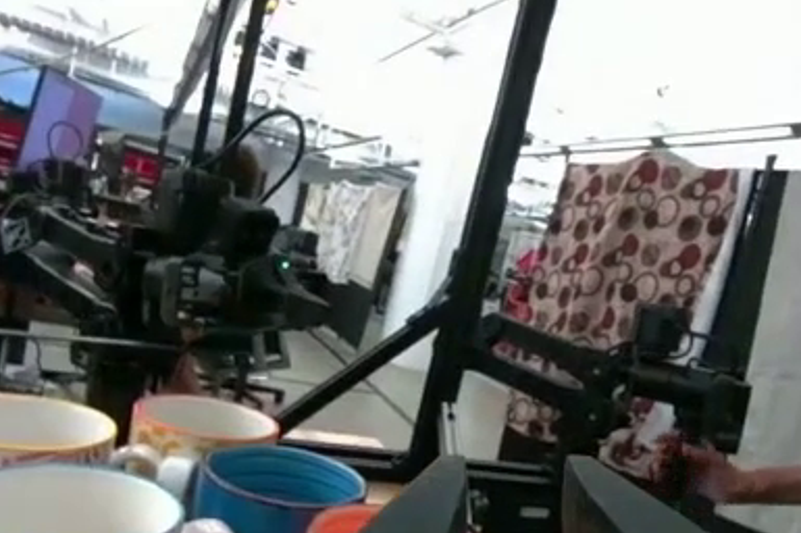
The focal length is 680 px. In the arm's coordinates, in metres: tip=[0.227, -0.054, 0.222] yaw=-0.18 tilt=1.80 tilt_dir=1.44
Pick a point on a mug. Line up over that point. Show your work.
Mug: pixel (30, 519)
Going straight down, the gripper lands: below the image
Offset right in the image: about -0.157 m
Offset up in the image: about 0.136 m
Image right, in the arm's axes = (cos(yaw), sin(yaw)) = (cos(-0.18), sin(-0.18)) = (0.984, -0.179)
Image up, in the arm's axes = (-sin(yaw), cos(yaw)) = (0.179, 0.984)
Move = offset right * image right + offset up * image up = -0.157 * (0.984, -0.179) + 0.136 * (0.179, 0.984) = (-0.130, 0.162) m
Goal = tip + move = (0.227, -0.054) + (-0.130, 0.162) = (0.097, 0.108) m
Length of the move = sqrt((-0.130)^2 + 0.162^2) = 0.208 m
Already lined up (within 0.02 m)? 0.208 >= 0.02, so no
